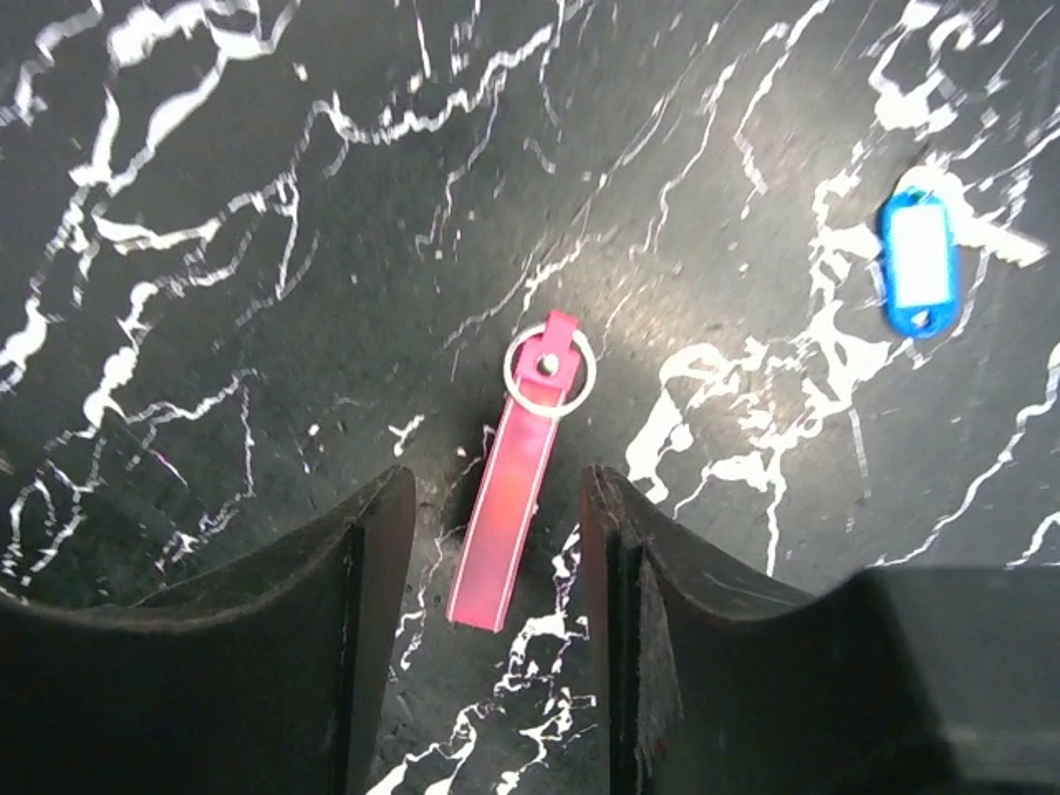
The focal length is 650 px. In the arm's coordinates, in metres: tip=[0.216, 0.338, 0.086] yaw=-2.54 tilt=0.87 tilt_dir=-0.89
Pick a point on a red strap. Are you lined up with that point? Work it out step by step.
Red strap: at (514, 514)
Going straight down, the gripper lands at: (516, 453)
Offset right in the picture ≈ -0.001 m
Offset up in the picture ≈ -0.019 m
Picture right, in the arm's axes = (cos(yaw), sin(yaw)) = (cos(-2.54), sin(-2.54)) = (-0.824, -0.566)
Picture up, in the arm's axes = (-sin(yaw), cos(yaw)) = (0.566, -0.824)
Move = offset right × picture right + offset up × picture up = -0.001 × (-0.824, -0.566) + (-0.019) × (0.566, -0.824) = (-0.010, 0.016) m
Goal = tip + move = (0.216, 0.338) + (-0.010, 0.016) = (0.206, 0.354) m
Length of the move = √((-0.010)² + 0.016²) = 0.019 m
Lined up (within 0.02 m)? 0.019 < 0.02, so yes
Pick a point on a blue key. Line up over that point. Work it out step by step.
Blue key: at (920, 257)
Going straight down, the gripper lands at: (516, 453)
Offset right in the picture ≈ 0.129 m
Offset up in the picture ≈ 0.064 m
Picture right, in the arm's axes = (cos(yaw), sin(yaw)) = (cos(-2.54), sin(-2.54)) = (-0.824, -0.566)
Picture up, in the arm's axes = (-sin(yaw), cos(yaw)) = (0.566, -0.824)
Move = offset right × picture right + offset up × picture up = 0.129 × (-0.824, -0.566) + 0.064 × (0.566, -0.824) = (-0.070, -0.126) m
Goal = tip + move = (0.216, 0.338) + (-0.070, -0.126) = (0.146, 0.212) m
Length of the move = √((-0.070)² + (-0.126)²) = 0.144 m
Lined up already (within 0.02 m)? 0.144 ≥ 0.02, so no
